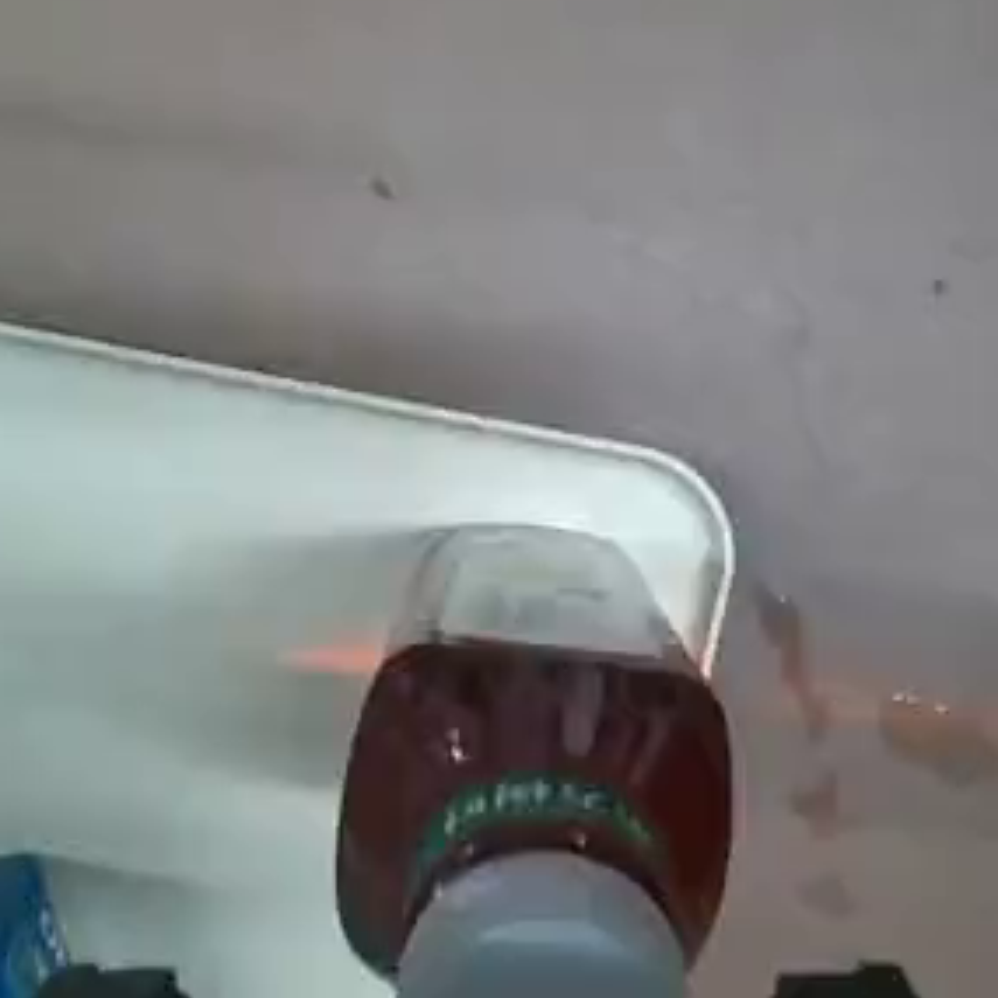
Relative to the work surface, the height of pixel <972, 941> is 0 in.
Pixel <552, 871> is 9 in above the work surface.
